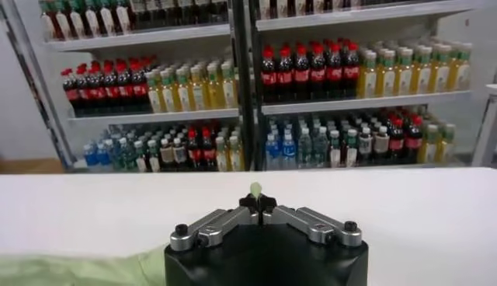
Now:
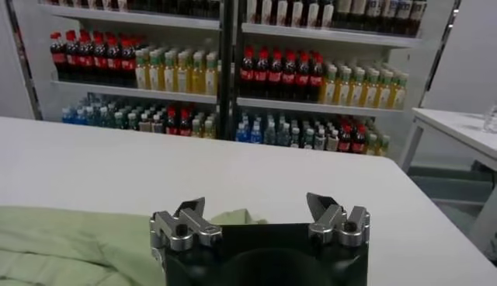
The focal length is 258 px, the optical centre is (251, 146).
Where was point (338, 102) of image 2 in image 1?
[382, 93]
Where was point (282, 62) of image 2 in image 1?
[308, 57]
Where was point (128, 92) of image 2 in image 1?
[145, 118]
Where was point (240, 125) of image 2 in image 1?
[269, 136]
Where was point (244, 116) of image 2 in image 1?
[272, 125]
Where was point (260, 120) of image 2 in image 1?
[291, 128]
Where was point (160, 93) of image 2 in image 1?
[177, 114]
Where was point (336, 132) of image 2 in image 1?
[384, 129]
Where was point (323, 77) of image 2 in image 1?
[360, 66]
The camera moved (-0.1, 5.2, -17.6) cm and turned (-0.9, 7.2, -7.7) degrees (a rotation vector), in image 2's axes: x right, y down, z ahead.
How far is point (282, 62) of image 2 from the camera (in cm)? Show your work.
Match in image 1: (308, 57)
Lens distortion: small
Corrected for the turn = (308, 57) rotated by (0.9, -7.2, 7.7) degrees = (286, 61)
Disparity in x = 286 - 282 = 4 px, too small to triangulate
Estimated depth ~ 134.6 cm
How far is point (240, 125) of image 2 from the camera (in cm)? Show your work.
Match in image 1: (269, 136)
Lens distortion: small
Corrected for the turn = (269, 136) rotated by (0.9, -7.2, 7.7) degrees = (238, 132)
Disparity in y = 132 - 125 = 7 px, too small to triangulate
Estimated depth ~ 143.0 cm
